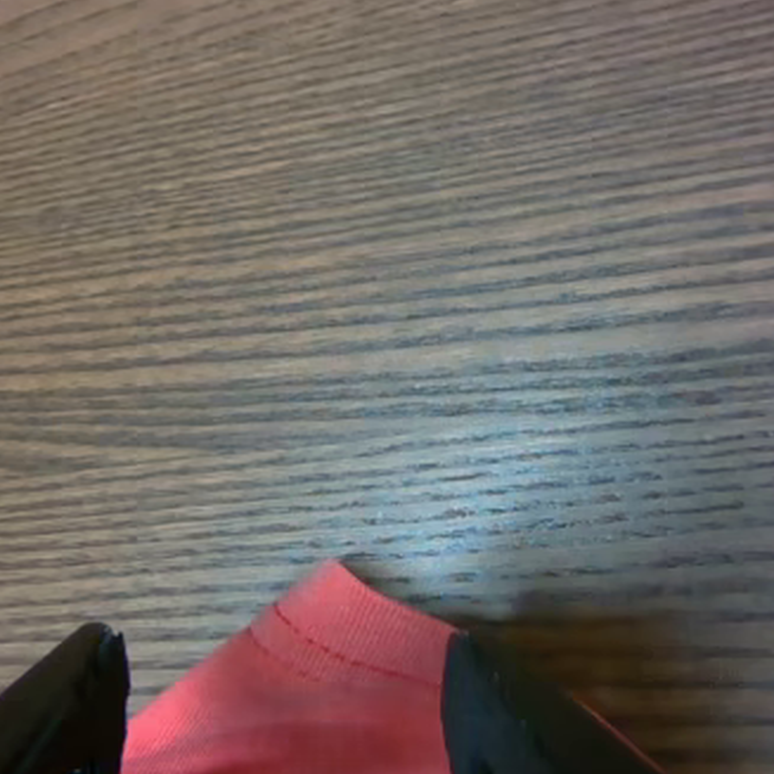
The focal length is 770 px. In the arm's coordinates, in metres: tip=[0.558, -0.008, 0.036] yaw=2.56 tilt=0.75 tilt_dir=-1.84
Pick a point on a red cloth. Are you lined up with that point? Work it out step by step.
Red cloth: at (292, 730)
Going straight down, the gripper lands at: (342, 652)
Gap right in the picture: about -0.008 m
Gap up in the picture: about -0.013 m
Picture right, in the arm's axes = (cos(yaw), sin(yaw)) = (cos(2.56), sin(2.56)) = (-0.836, 0.549)
Picture up, in the arm's axes = (-sin(yaw), cos(yaw)) = (-0.549, -0.836)
Move = gap right * picture right + gap up * picture up = -0.008 * (-0.836, 0.549) + (-0.013) * (-0.549, -0.836) = (0.014, 0.006) m
Target = tip + move = (0.558, -0.008) + (0.014, 0.006) = (0.572, -0.002) m
Length of the move = sqrt(0.014^2 + 0.006^2) = 0.015 m
Lined up (within 0.02 m)? 0.015 < 0.02, so yes
